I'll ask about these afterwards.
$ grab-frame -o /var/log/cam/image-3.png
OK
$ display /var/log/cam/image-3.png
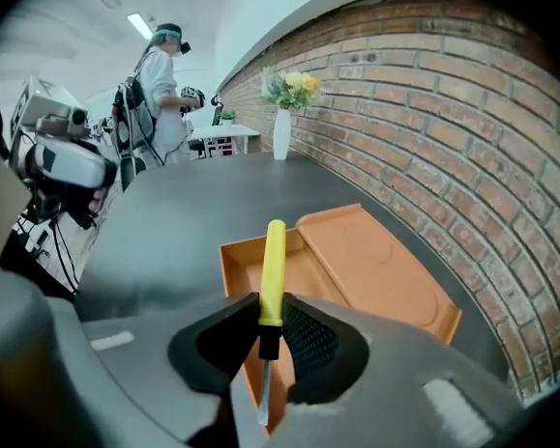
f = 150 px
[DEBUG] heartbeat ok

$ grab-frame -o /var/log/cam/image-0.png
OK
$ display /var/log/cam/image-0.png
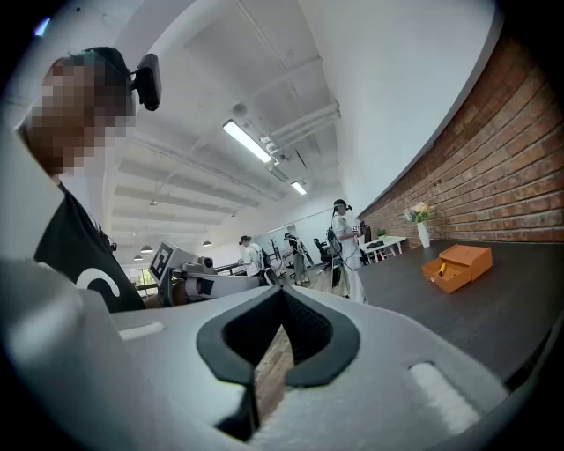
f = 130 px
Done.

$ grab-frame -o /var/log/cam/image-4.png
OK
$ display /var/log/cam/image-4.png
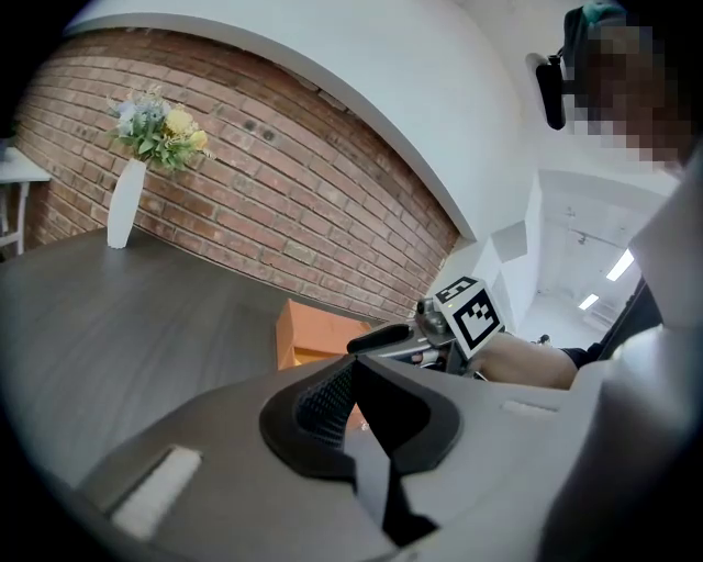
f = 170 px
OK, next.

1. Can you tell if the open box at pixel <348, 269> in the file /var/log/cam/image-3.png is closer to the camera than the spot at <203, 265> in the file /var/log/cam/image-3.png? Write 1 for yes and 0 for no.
1
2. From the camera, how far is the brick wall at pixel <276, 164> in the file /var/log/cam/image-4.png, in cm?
42.0
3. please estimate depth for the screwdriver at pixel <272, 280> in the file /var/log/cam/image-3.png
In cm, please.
11.8
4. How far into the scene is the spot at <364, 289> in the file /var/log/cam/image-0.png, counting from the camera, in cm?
65.7
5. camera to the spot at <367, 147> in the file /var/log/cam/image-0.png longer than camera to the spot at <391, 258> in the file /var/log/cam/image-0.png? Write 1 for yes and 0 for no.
1
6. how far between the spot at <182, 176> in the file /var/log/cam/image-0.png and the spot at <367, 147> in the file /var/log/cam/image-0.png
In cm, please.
386.2
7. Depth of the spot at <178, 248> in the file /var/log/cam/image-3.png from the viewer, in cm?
23.8
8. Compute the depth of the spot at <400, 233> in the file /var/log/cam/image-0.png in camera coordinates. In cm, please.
152.6
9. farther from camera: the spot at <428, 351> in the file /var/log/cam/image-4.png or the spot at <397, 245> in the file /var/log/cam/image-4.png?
spot at <397, 245> in the file /var/log/cam/image-4.png
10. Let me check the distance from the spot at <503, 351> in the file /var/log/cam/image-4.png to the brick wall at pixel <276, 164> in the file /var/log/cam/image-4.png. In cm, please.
67.6
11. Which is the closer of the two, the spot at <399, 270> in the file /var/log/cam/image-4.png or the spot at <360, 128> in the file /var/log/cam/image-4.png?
spot at <360, 128> in the file /var/log/cam/image-4.png
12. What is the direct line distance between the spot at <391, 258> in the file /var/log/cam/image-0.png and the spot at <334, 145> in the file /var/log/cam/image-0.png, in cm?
280.9
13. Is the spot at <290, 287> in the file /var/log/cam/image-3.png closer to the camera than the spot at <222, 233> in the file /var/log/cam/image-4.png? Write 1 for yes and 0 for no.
1
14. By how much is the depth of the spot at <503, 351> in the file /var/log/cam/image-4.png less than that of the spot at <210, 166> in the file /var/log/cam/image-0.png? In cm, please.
255.1
